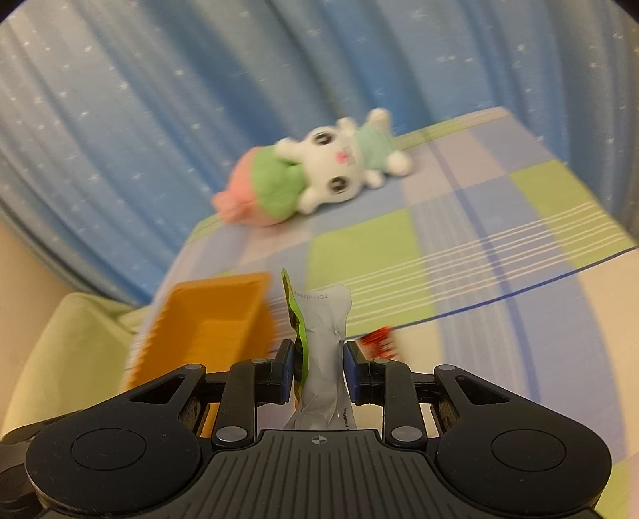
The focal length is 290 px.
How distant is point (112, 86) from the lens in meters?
0.501

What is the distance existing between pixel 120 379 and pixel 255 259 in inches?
44.74

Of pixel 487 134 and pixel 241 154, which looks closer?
pixel 487 134

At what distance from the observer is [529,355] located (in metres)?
0.191

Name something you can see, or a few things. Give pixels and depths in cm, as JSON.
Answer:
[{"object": "tray", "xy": [208, 331], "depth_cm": 42.4}]

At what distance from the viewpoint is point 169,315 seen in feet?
1.340

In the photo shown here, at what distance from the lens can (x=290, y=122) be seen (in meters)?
0.549

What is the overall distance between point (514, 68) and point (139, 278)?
146.3 cm

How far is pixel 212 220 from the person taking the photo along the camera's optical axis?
0.733 meters

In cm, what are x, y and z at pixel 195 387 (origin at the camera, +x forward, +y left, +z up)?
(7.7, 3.6, -3.2)

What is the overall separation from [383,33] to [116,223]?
1065 mm

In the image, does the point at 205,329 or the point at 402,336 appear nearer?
the point at 402,336

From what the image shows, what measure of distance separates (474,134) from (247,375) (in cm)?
50.2

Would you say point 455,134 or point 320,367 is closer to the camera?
point 320,367

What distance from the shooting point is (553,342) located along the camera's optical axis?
0.602ft

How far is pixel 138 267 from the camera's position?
3.542ft

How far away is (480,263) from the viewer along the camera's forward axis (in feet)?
0.882

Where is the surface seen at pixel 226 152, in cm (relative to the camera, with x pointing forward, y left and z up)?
(67.3, 23.0, 30.8)
